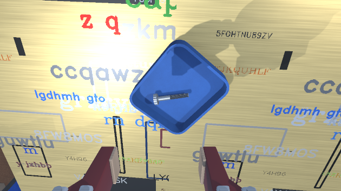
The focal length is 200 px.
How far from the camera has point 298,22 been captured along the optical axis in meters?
0.209

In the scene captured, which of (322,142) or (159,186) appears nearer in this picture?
(322,142)

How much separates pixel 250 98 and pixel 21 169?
0.394 meters

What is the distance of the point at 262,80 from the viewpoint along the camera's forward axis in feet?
0.792

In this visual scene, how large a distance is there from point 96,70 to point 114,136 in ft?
0.347

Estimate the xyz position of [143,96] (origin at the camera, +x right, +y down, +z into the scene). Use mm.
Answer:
(-36, 2, 259)

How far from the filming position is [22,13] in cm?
22.4

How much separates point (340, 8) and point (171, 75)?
0.616ft

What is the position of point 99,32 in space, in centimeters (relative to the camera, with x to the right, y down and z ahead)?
(-8.2, -7.3, 22.8)

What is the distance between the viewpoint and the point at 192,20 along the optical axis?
0.706 ft

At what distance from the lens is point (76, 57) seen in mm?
243

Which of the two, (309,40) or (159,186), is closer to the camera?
(309,40)

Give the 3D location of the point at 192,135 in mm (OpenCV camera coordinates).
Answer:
(32, 59, 287)

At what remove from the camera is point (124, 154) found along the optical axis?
31.3 centimetres

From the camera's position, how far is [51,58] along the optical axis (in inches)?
9.69

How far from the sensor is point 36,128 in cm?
30.0

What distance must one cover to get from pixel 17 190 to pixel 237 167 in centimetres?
146.6

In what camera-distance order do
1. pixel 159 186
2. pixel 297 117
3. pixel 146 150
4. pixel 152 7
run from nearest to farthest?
pixel 152 7
pixel 297 117
pixel 146 150
pixel 159 186

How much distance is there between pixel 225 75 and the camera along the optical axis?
0.793 feet

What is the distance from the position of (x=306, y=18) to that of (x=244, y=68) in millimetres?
79

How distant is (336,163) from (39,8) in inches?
17.61

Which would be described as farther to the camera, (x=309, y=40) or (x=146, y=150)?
(x=146, y=150)

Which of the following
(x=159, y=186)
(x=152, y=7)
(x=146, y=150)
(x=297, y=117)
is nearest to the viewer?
(x=152, y=7)
